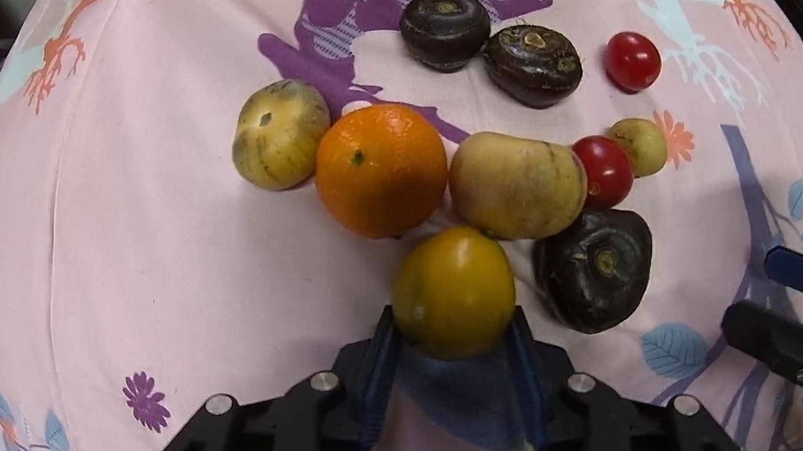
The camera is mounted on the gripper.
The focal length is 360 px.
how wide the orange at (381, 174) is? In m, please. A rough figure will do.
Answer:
0.04 m
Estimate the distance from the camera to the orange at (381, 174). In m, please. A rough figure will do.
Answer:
0.10 m
